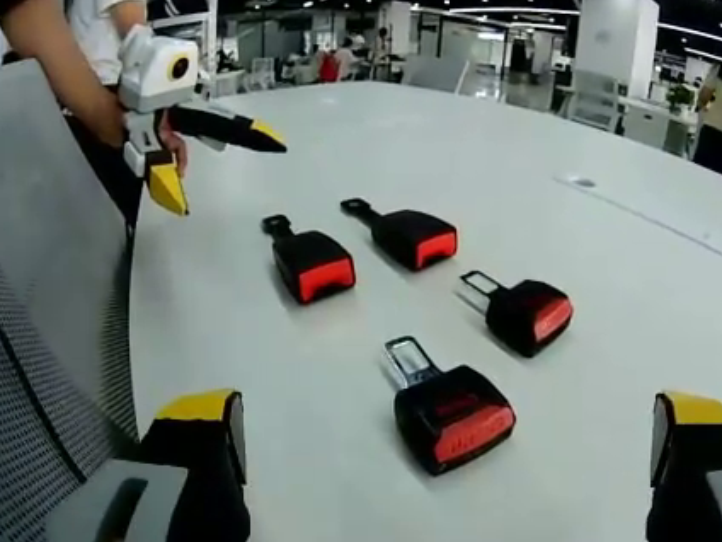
Input: the point at column 658, row 374 vs the point at column 509, row 50, which is further away
A. the point at column 509, row 50 B. the point at column 658, row 374
Output: A.
Input: Depth of the point at column 535, row 70 from the viewer?
A. 309.1 centimetres B. 519.6 centimetres C. 873.5 centimetres D. 183.9 centimetres
Output: B.
Input: How far is it from the point at column 235, row 14 over to the point at column 658, row 374?
A. 326.3 centimetres B. 819.3 centimetres C. 205.9 centimetres D. 517.0 centimetres
Output: B.
Input: Estimate the distance between the camera and the point at column 181, row 45.
A. 8.7 centimetres B. 43.2 centimetres C. 14.9 centimetres D. 25.4 centimetres
Output: D.
